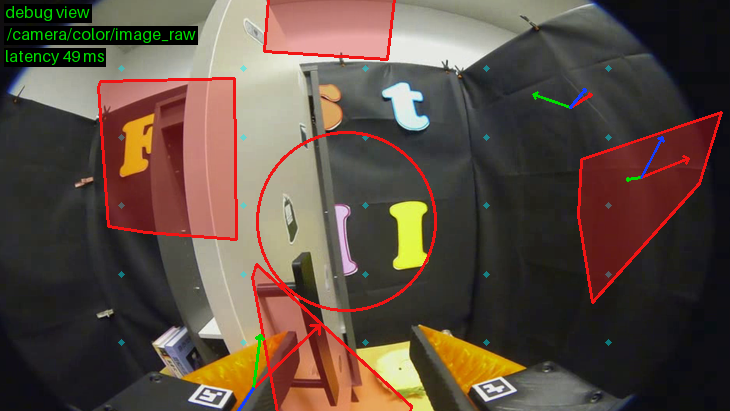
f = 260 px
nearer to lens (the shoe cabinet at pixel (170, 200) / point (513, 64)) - the shoe cabinet at pixel (170, 200)
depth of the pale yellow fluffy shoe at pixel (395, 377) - 523 millimeters
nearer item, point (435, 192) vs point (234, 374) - point (234, 374)
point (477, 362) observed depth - 87 millimeters
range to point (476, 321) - 1014 millimeters
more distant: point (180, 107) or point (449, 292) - point (449, 292)
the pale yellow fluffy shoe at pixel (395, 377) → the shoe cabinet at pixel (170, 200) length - 758 millimeters
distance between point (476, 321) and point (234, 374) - 1232 millimeters
